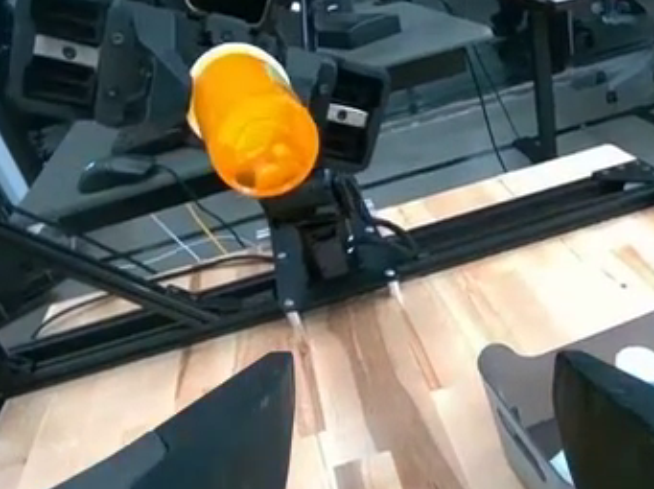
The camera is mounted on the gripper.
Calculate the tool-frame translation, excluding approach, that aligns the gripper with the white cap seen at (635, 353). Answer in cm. 15.6 cm right / 13.7 cm down.
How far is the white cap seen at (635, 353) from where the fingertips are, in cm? 33.0 cm.
